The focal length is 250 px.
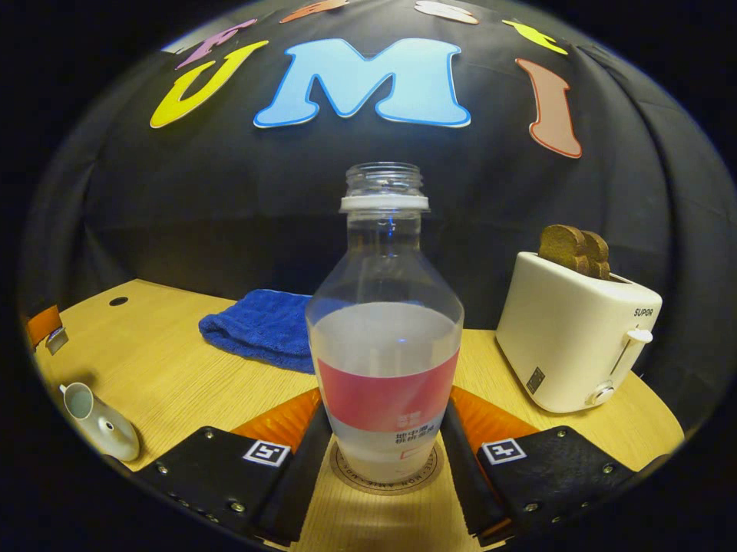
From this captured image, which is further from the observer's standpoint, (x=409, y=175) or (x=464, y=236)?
(x=464, y=236)

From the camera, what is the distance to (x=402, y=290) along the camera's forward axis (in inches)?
3.00

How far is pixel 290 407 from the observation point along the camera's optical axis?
0.105m

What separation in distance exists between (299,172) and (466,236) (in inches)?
10.98

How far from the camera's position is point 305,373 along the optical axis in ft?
0.800

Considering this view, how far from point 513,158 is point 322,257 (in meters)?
0.363

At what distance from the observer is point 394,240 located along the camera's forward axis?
0.079 m

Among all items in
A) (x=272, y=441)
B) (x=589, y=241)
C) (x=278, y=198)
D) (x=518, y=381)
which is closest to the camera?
(x=272, y=441)

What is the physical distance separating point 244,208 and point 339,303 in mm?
374

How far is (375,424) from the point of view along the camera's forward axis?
7.7 centimetres

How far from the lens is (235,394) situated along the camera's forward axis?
0.194 m

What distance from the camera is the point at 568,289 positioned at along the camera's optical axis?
16.5 centimetres

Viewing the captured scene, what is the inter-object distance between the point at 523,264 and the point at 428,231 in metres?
0.146

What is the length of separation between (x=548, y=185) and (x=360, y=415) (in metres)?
0.452

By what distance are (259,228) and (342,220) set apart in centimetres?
14.4

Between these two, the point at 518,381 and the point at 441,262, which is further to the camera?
the point at 441,262

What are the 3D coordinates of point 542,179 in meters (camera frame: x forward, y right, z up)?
(0.306, 0.290, 0.191)

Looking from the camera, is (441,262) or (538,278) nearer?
(538,278)

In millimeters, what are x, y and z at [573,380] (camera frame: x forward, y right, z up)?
(138, 179, -104)

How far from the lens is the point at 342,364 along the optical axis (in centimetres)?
7.5

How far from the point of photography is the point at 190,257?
1.344ft

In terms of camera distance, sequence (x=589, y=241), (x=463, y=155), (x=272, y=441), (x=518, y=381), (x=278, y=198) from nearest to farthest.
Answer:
(x=272, y=441), (x=589, y=241), (x=518, y=381), (x=463, y=155), (x=278, y=198)

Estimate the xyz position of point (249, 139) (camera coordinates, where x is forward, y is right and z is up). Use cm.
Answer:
(32.2, -20.7, 26.5)
